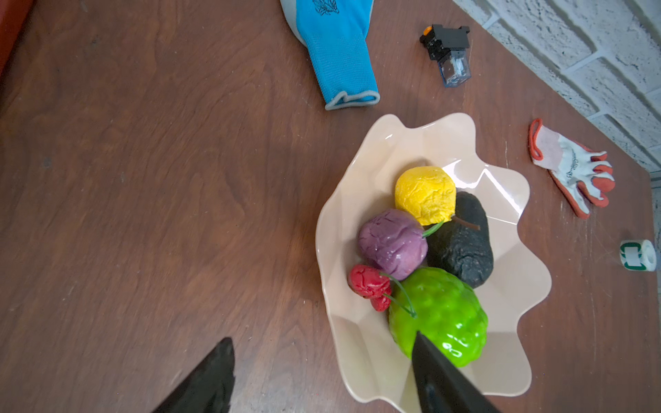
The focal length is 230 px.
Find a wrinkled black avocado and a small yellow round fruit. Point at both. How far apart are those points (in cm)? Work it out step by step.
Wrinkled black avocado: pixel (460, 253), depth ≈ 21.9 cm
Small yellow round fruit: pixel (425, 190), depth ≈ 20.7 cm
Offset in the image plane ≈ 6.6 cm
Depth offset = 21.9 - 20.7 = 1.2 cm
Straight-line distance = sqrt(offset in the image plane^2 + depth offset^2) = sqrt(6.6^2 + 1.2^2) = 6.7 cm
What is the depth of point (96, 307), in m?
0.160
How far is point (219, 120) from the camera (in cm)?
20.5
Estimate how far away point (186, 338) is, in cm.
17.6
